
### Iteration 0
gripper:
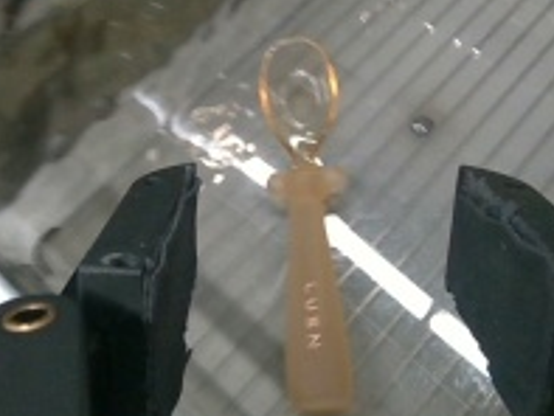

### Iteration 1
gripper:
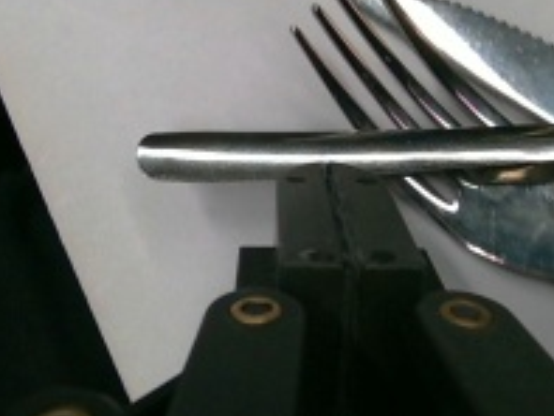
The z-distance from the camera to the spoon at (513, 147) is 92mm.
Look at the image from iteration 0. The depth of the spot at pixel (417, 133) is 220mm.
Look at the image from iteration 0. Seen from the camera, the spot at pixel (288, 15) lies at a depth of 249mm.
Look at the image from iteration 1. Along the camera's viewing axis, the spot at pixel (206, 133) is 117mm out.
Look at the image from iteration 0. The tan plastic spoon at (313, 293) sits 185mm from the camera.
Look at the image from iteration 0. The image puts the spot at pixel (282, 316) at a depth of 196mm.
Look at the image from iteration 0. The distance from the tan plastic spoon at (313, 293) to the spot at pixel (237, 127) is 75mm.
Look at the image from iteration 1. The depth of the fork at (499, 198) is 93mm.
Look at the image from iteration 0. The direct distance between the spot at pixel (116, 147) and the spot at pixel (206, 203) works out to 43mm.
